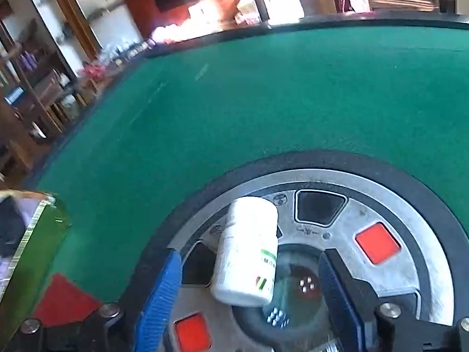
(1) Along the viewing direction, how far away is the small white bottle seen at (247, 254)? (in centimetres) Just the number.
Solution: 14.5
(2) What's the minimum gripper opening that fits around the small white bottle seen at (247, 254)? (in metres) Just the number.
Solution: 0.032
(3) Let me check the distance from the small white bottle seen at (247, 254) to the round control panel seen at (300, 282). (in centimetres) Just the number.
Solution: 4.1
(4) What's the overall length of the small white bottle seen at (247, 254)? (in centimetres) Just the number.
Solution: 6.2
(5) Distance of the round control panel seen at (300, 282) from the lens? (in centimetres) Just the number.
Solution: 16.0
